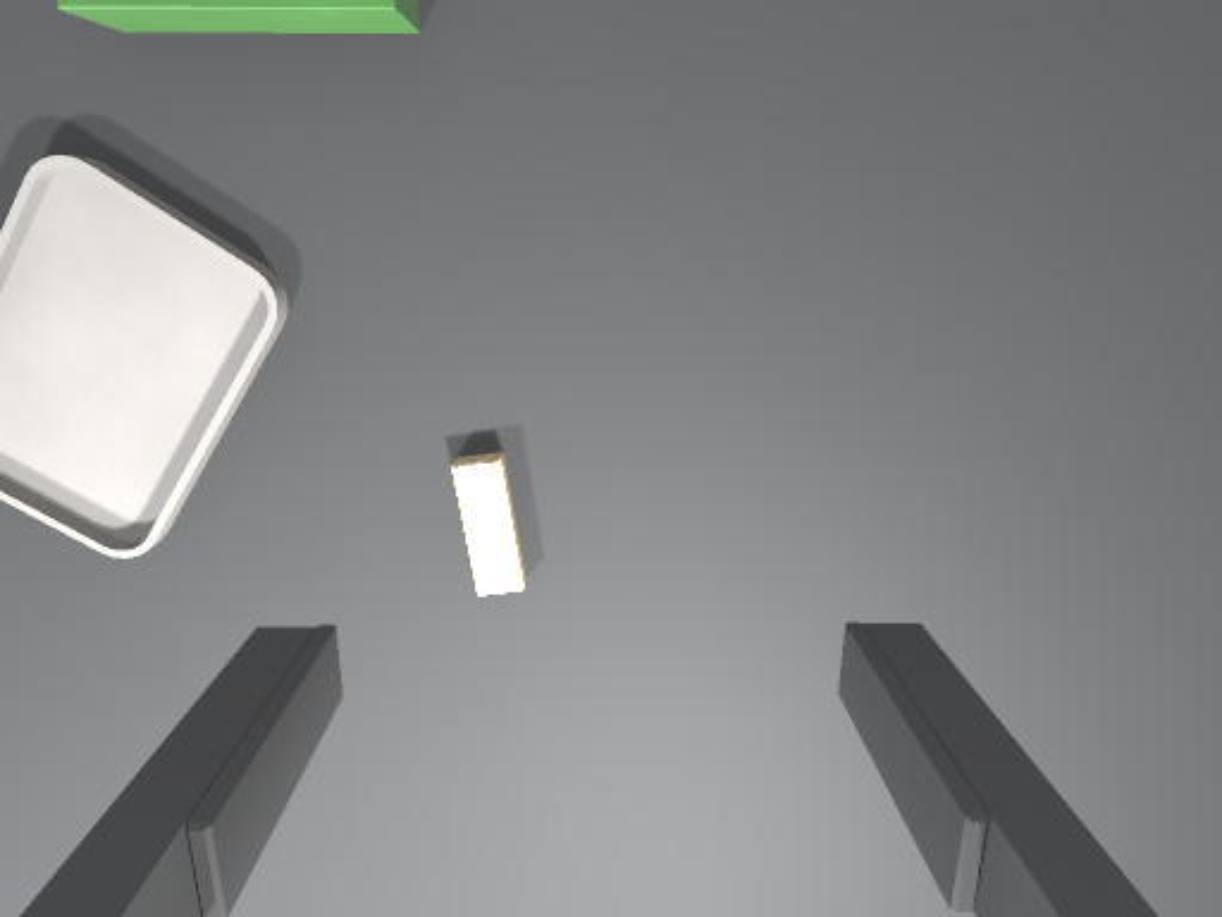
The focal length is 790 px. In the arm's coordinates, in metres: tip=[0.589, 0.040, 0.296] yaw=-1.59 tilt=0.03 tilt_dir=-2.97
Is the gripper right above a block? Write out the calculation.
Block: pixel (490, 524)
Going straight down, the gripper lands at: (589, 339)
Offset right in the image ≈ -0.047 m
Offset up in the image ≈ -0.086 m
Image right, in the arm's axes = (cos(yaw), sin(yaw)) = (cos(-1.59), sin(-1.59)) = (-0.019, -1.000)
Image up, in the arm's axes = (-sin(yaw), cos(yaw)) = (1.000, -0.019)
Move = offset right × image right + offset up × image up = -0.047 × (-0.019, -1.000) + (-0.086) × (1.000, -0.019) = (-0.085, 0.049) m
Target = tip + move = (0.589, 0.040) + (-0.085, 0.049) = (0.504, 0.089) m
Length of the move = √((-0.085)² + 0.049²) = 0.098 m
Lined up (within 0.02 m)? 0.098 ≥ 0.02, so no
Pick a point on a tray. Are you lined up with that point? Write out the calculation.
Tray: pixel (118, 352)
Going straight down, the gripper lands at: (589, 339)
Offset right in the image ≈ -0.212 m
Offset up in the image ≈ -0.006 m
Image right, in the arm's axes = (cos(yaw), sin(yaw)) = (cos(-1.59), sin(-1.59)) = (-0.019, -1.000)
Image up, in the arm's axes = (-sin(yaw), cos(yaw)) = (1.000, -0.019)
Move = offset right × image right + offset up × image up = -0.212 × (-0.019, -1.000) + (-0.006) × (1.000, -0.019) = (-0.002, 0.212) m
Target = tip + move = (0.589, 0.040) + (-0.002, 0.212) = (0.587, 0.252) m
Length of the move = √((-0.002)² + 0.212²) = 0.212 m
Lined up (within 0.02 m)? 0.212 ≥ 0.02, so no
